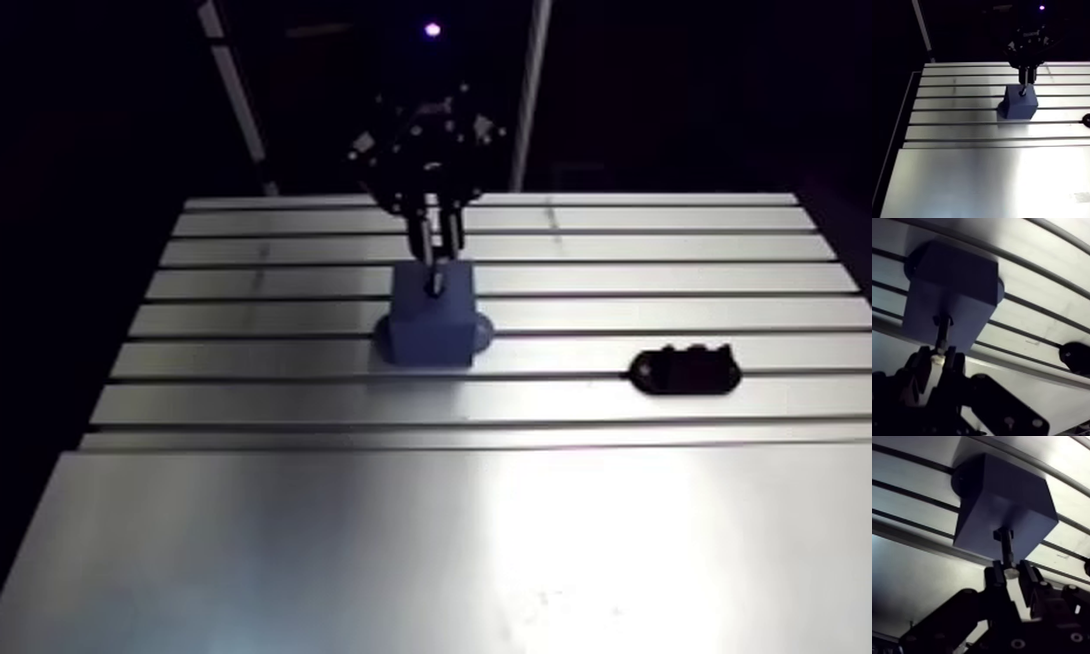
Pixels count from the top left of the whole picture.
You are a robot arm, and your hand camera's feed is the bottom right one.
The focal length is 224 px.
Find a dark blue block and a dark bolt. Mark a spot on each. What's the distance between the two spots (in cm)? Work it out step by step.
Dark blue block: pixel (1008, 502), depth ≈ 17.5 cm
Dark bolt: pixel (1005, 547), depth ≈ 18.8 cm
Gap across the image ≈ 3.6 cm
Depth gap = 18.8 − 17.5 = 1.3 cm
Total distance = √(gap across the image² + depth gap²) = √(3.6² + 1.3²) = 3.8 cm
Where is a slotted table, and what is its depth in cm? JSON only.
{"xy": [888, 560], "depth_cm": 35.1}
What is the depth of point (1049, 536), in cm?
29.6
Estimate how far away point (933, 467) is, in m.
0.234
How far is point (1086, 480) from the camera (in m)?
0.221
